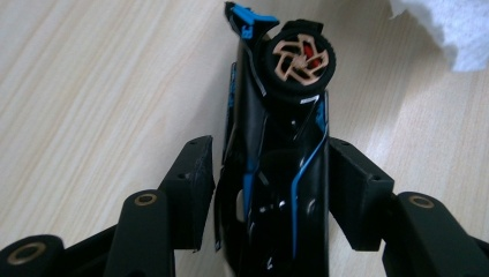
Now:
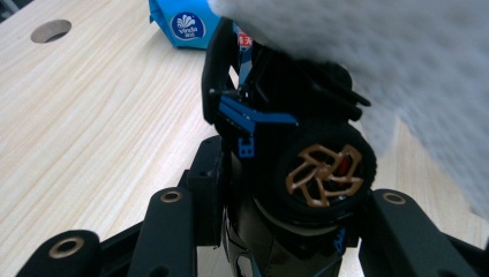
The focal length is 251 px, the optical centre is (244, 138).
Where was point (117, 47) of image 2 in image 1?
out of view
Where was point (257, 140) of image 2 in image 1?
moved
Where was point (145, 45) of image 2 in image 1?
out of view
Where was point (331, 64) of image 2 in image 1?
out of view
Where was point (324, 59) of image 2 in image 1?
out of view
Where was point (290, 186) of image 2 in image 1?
moved
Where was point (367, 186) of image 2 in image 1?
on the gripper
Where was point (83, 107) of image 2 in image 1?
out of view
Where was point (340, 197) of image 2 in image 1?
moved
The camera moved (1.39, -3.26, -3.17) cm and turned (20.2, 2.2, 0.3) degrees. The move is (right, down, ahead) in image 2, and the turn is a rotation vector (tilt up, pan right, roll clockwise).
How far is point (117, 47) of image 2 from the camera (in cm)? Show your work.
Match in image 1: out of view, so can't triangulate
Depth: about 28.8 cm
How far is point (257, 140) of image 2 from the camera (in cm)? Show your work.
Match in image 1: it moved, so can't triangulate
Depth: about 6.7 cm
